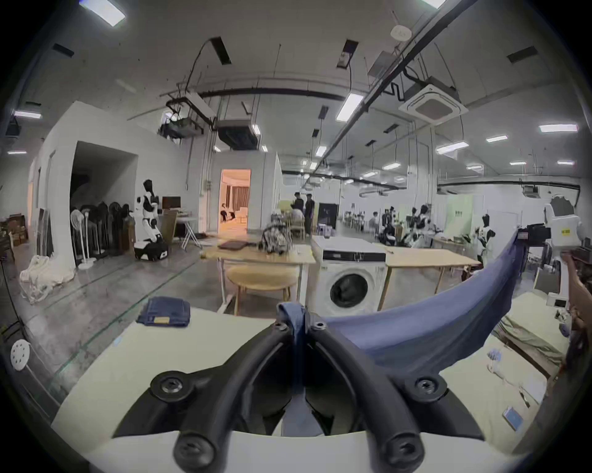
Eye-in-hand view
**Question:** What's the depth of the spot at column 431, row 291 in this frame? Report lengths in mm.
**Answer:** 2392 millimeters

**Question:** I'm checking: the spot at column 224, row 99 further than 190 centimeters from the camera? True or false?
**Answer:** true

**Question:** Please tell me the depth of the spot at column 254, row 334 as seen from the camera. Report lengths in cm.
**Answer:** 72.8 centimeters

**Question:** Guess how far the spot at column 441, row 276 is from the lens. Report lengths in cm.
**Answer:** 220.4 centimeters

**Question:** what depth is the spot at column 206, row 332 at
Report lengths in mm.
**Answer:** 661 millimeters

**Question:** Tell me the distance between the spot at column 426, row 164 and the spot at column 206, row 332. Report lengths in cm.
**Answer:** 781.6 centimeters

